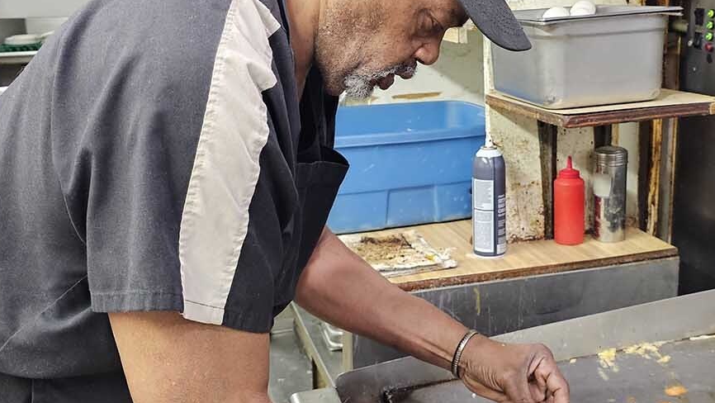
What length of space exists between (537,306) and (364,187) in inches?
24.8

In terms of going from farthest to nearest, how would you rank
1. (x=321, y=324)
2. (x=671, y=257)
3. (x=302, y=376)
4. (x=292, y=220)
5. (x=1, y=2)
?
1. (x=1, y=2)
2. (x=302, y=376)
3. (x=321, y=324)
4. (x=671, y=257)
5. (x=292, y=220)

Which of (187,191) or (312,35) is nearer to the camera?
(187,191)

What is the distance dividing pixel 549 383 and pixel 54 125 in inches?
35.0

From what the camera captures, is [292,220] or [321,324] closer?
[292,220]

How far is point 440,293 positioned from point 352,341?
0.24m

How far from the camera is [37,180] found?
981 millimetres

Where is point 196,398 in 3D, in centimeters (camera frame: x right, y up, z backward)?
(-17, -21, -91)

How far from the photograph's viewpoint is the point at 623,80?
74.3 inches

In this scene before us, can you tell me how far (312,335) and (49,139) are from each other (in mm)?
1861

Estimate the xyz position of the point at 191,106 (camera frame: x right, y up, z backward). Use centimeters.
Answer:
(-16, 9, -84)

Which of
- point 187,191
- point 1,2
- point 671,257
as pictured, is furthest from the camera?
point 1,2

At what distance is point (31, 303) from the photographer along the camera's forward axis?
103 centimetres

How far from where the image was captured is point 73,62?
0.94 metres

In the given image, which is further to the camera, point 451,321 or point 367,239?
point 367,239

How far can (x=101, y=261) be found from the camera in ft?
2.89

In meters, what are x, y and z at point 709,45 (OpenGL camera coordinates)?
(0.87, 0.39, -1.97)

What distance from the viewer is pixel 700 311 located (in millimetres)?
1707

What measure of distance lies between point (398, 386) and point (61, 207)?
809 mm

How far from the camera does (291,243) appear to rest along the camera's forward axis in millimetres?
1117

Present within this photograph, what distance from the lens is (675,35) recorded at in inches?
84.2

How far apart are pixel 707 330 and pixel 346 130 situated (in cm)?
159

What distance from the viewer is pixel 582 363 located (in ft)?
5.41
